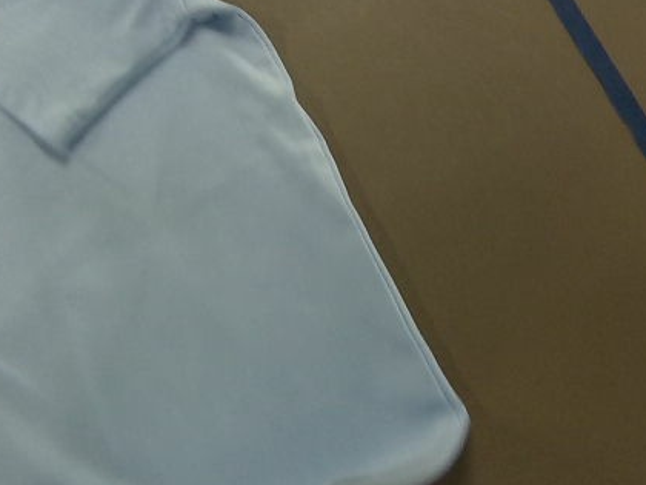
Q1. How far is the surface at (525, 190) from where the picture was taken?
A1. Approximately 12.4 in.

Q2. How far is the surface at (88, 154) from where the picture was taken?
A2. Approximately 13.5 in.

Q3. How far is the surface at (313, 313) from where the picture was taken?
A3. Approximately 12.5 in.

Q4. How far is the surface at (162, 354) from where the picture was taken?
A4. Approximately 12.7 in.

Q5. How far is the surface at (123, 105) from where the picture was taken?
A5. Approximately 13.6 in.

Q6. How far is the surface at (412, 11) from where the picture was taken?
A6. Approximately 13.2 in.

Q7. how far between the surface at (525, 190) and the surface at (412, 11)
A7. Approximately 3.9 in.

